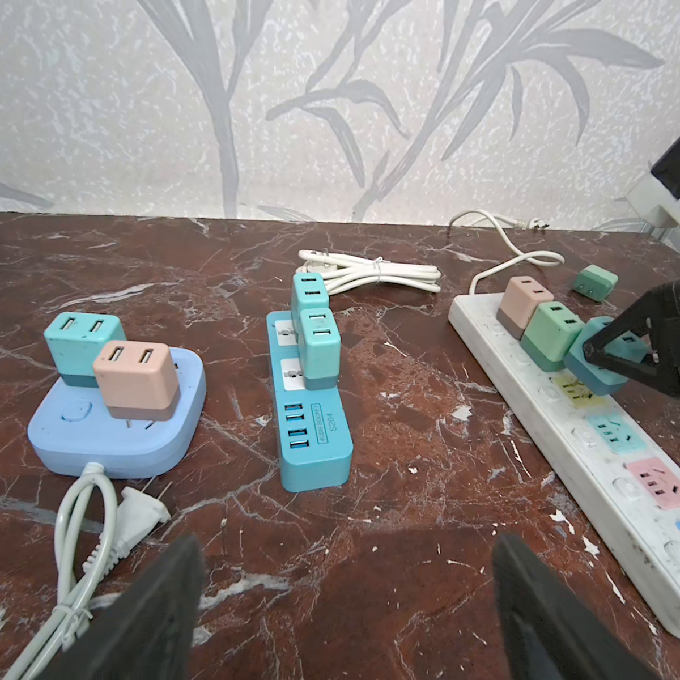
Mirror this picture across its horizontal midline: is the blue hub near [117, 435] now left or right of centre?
Left.

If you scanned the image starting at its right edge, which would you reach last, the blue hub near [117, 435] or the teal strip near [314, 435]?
The blue hub.

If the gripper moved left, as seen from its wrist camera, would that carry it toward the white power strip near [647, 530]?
No.

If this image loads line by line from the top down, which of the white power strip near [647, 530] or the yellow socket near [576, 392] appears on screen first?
The yellow socket.

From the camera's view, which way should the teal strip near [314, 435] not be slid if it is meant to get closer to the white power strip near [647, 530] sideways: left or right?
Left.

